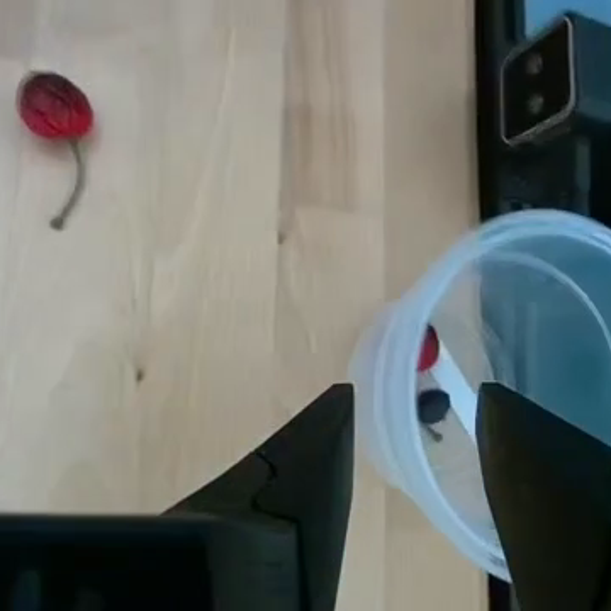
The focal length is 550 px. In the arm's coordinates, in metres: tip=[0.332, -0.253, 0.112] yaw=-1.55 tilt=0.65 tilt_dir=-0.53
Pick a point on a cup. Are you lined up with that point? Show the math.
Cup: pixel (550, 382)
Where the gripper would land, going straight down: (272, 413)
Offset right in the image ≈ 0.123 m
Offset up in the image ≈ 0.012 m
Image right, in the arm's axes = (cos(yaw), sin(yaw)) = (cos(-1.55), sin(-1.55)) = (0.021, -1.000)
Image up, in the arm's axes = (-sin(yaw), cos(yaw)) = (1.000, 0.021)
Move = offset right × image right + offset up × image up = 0.123 × (0.021, -1.000) + 0.012 × (1.000, 0.021) = (0.015, -0.123) m
Goal = tip + move = (0.332, -0.253) + (0.015, -0.123) = (0.347, -0.376) m
Length of the move = √(0.015² + (-0.123)²) = 0.124 m
Lined up (within 0.02 m)? 0.124 ≥ 0.02, so no
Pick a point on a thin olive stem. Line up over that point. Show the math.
Thin olive stem: pixel (78, 156)
Where the gripper would land, going straight down: (272, 413)
Offset right in the image ≈ -0.074 m
Offset up in the image ≈ 0.090 m
Image right, in the arm's axes = (cos(yaw), sin(yaw)) = (cos(-1.55), sin(-1.55)) = (0.021, -1.000)
Image up, in the arm's axes = (-sin(yaw), cos(yaw)) = (1.000, 0.021)
Move = offset right × image right + offset up × image up = -0.074 × (0.021, -1.000) + 0.090 × (1.000, 0.021) = (0.088, 0.076) m
Goal = tip + move = (0.332, -0.253) + (0.088, 0.076) = (0.420, -0.177) m
Length of the move = √(0.088² + 0.076²) = 0.116 m
Lined up before moving (within 0.02 m)? 0.116 ≥ 0.02, so no
